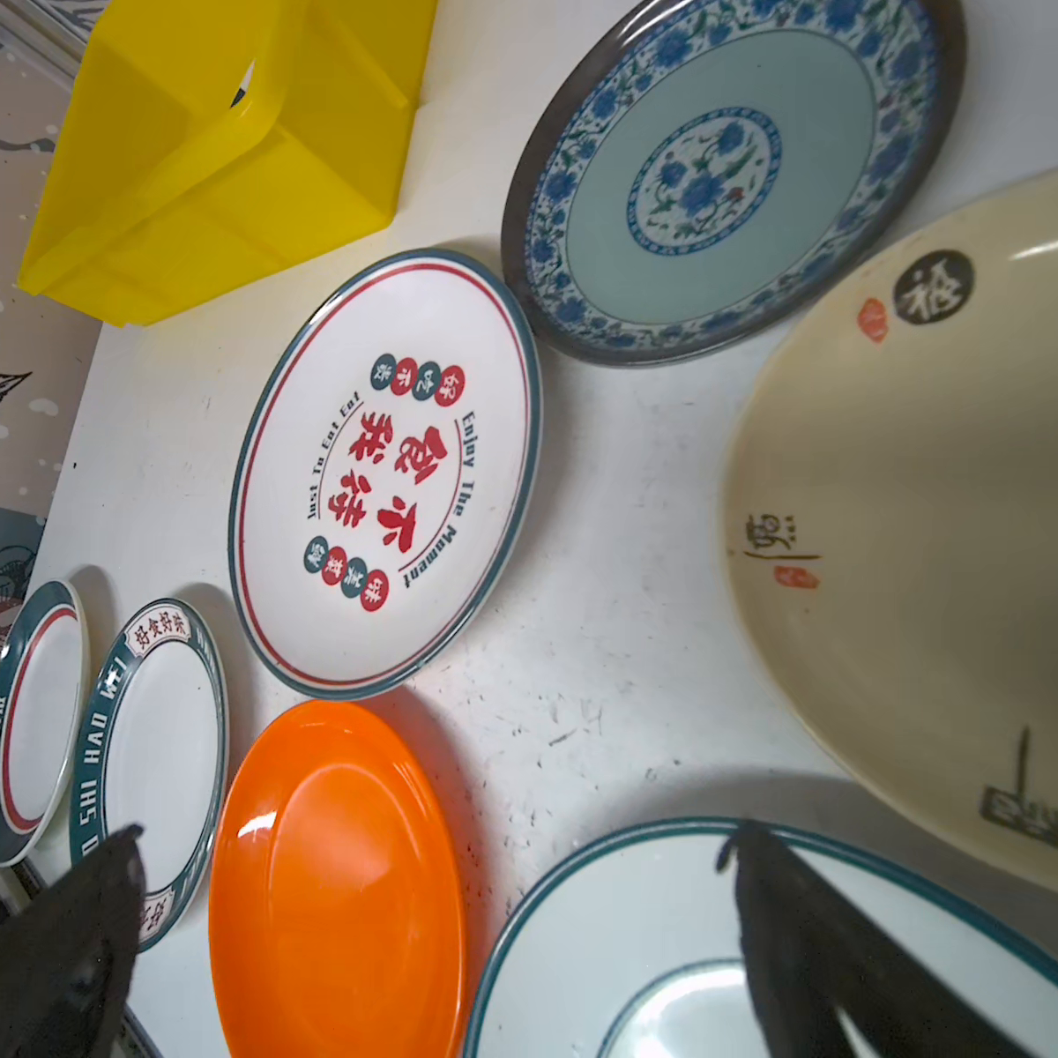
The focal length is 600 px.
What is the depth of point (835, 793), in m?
0.157
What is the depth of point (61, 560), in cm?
55.7
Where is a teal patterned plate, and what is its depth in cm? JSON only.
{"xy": [734, 141], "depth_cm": 21.4}
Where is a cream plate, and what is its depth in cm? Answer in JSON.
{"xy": [1010, 482], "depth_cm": 14.8}
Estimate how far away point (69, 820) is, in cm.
38.8
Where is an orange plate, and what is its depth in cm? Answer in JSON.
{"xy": [334, 887], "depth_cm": 25.4}
